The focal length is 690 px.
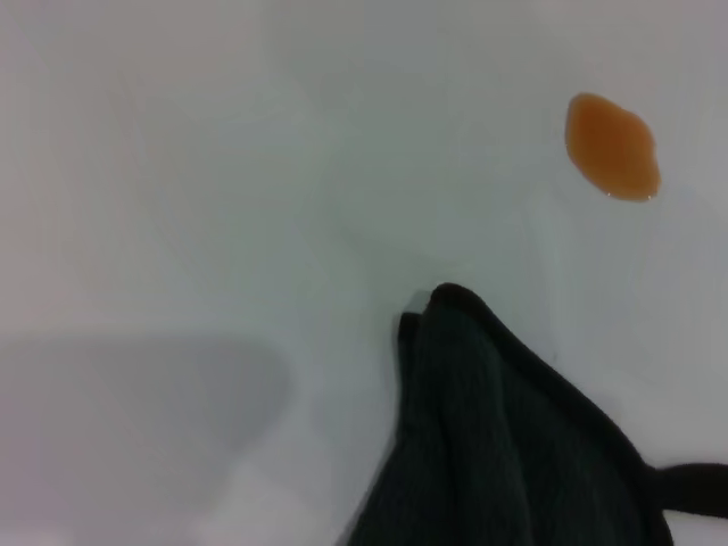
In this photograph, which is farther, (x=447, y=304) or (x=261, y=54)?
(x=261, y=54)

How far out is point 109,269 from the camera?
0.675 feet

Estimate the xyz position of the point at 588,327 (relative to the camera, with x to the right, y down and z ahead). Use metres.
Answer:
(0.078, 0.017, 0.235)

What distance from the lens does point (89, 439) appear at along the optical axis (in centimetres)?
19.0

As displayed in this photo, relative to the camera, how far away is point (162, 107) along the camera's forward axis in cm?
22.5

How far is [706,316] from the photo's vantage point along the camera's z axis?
0.246 metres

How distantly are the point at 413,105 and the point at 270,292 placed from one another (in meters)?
0.087

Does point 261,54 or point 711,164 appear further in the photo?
point 711,164

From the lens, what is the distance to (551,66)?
0.265 m

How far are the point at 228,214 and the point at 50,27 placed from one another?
0.084 metres

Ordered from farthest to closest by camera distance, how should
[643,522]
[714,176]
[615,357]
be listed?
[714,176] → [615,357] → [643,522]

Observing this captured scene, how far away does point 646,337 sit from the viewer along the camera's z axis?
9.37 inches

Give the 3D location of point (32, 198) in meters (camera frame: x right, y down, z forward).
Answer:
(-0.096, -0.023, 0.207)

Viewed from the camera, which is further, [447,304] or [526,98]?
[526,98]

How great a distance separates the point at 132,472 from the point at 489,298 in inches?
4.78

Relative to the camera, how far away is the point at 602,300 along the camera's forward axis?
0.784 feet

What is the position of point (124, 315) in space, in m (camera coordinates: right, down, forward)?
(-0.067, 0.011, 0.202)

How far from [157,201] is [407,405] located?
99 millimetres

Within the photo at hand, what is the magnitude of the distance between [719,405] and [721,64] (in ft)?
0.463

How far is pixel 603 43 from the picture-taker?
27.4 centimetres

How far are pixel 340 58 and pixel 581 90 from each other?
93 millimetres

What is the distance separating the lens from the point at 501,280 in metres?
0.233

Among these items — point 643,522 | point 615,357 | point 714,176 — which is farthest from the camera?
point 714,176
